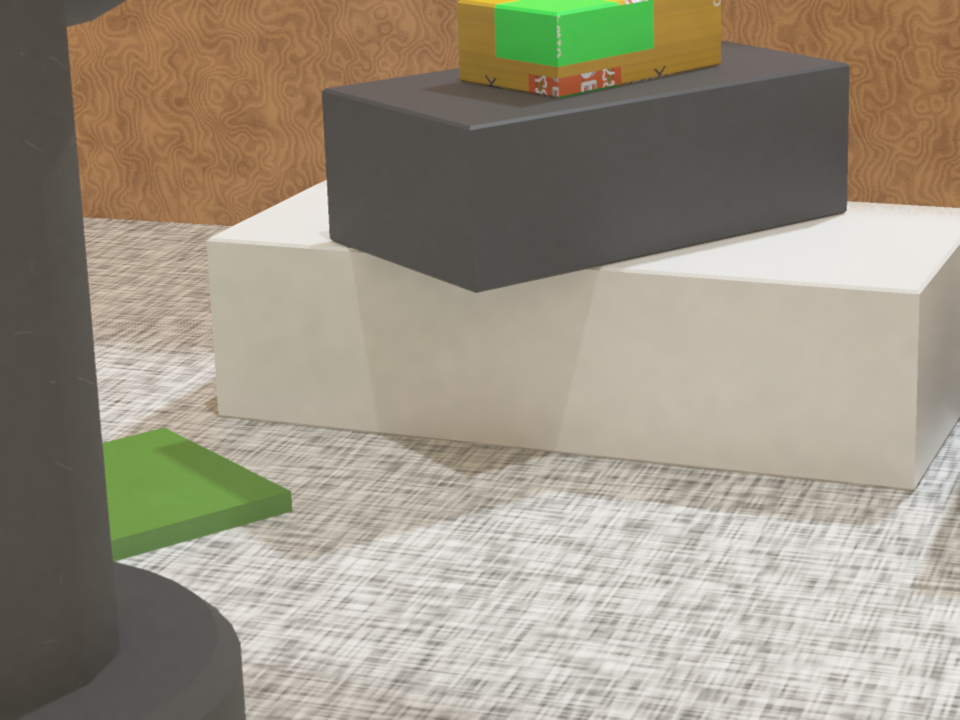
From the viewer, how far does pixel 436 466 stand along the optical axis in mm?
594

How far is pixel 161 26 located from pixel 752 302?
1.133 feet

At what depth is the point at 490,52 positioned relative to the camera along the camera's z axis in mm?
591

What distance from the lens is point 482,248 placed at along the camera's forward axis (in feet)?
1.827

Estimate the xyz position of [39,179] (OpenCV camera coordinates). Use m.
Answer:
(-0.071, -0.029, 0.365)

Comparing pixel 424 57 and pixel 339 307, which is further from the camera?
pixel 424 57

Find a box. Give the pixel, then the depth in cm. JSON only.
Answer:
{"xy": [582, 166], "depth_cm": 56.9}

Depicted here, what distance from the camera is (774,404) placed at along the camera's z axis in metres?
0.572

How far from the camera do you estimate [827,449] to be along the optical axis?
0.570 metres

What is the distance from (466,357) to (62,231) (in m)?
0.238

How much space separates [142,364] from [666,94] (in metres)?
0.197

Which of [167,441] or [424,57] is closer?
[167,441]

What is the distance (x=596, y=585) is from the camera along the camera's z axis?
51.5cm

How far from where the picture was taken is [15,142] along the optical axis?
1.182 feet

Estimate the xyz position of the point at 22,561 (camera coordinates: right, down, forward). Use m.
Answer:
(-0.076, 0.033, 0.376)

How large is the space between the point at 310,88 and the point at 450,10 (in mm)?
63

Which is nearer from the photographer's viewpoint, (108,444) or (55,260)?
(55,260)

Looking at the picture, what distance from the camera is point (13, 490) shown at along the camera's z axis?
1.221 feet
